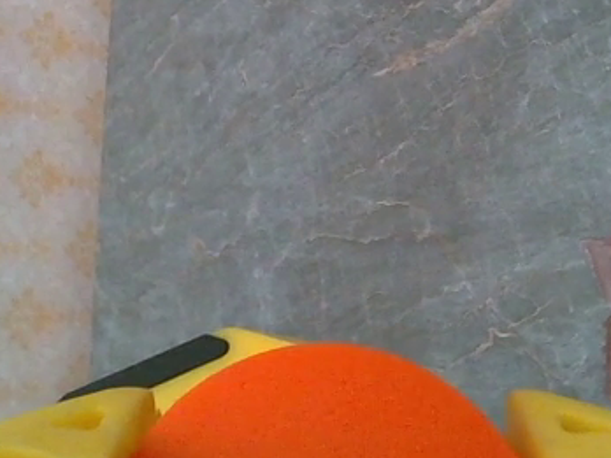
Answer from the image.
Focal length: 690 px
How far into the scene is point (122, 174), counting from the camera?
A: 1.217 meters B: 0.644 meters
B

Point (555, 234) — depth?
A: 0.327 meters B: 0.203 meters
A

Give me the range from the camera to point (532, 78).
A: 0.335 meters B: 0.179 meters C: 0.095 meters D: 0.051 meters
A

Determine whether point (146, 422) is positioned farther from the camera than point (262, 274).
A: Yes B: No
B

In this image, is point (529, 276) over 0.1 meters away from the camera?
A: No B: Yes
B

Quick one: depth of point (250, 99)?
A: 0.505 meters B: 2.385 meters C: 1.097 meters D: 0.232 meters
A

